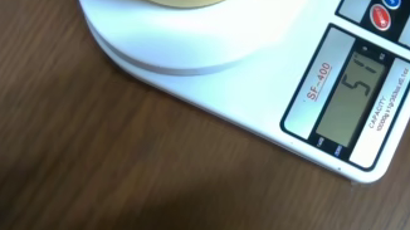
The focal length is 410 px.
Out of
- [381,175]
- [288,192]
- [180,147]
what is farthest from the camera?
[180,147]

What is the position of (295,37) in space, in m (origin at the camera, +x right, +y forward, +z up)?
(0.051, 0.227, 0.043)

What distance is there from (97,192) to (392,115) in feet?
0.576

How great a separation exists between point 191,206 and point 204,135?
0.140 feet

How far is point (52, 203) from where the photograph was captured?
25.5 cm

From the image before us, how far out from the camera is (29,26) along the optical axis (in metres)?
0.298

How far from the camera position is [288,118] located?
21.6 cm

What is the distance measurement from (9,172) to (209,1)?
0.162 meters

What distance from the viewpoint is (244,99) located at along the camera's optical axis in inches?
8.80

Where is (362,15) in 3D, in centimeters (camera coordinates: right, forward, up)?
(8.9, 22.5, 5.6)

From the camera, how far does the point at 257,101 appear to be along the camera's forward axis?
0.222 metres

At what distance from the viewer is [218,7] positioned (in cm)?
22.5

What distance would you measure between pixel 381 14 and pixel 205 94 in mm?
109

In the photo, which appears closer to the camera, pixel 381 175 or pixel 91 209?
pixel 381 175

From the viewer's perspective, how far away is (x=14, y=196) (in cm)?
26.2

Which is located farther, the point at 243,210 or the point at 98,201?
the point at 98,201

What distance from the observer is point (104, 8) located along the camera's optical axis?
24.0cm

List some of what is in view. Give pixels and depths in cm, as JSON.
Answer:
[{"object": "display", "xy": [357, 99], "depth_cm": 21.3}]
